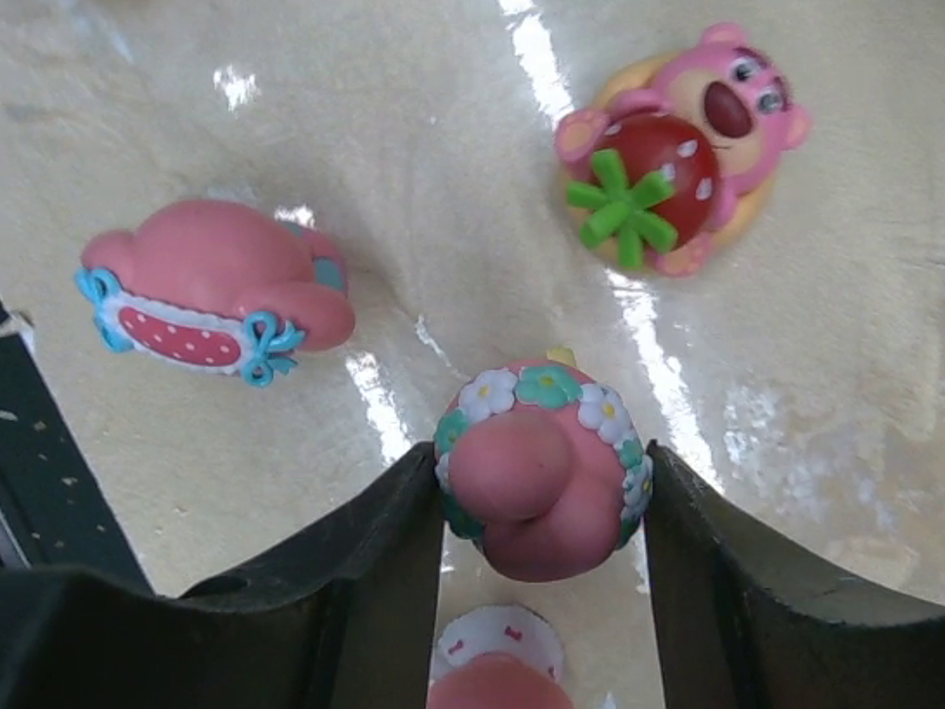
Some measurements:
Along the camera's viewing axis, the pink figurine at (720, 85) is 15.4 cm out.
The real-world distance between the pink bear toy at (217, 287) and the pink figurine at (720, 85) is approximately 11.8 cm.
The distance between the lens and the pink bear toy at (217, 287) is 13.8 cm.
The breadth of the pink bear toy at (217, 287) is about 3.6 cm.
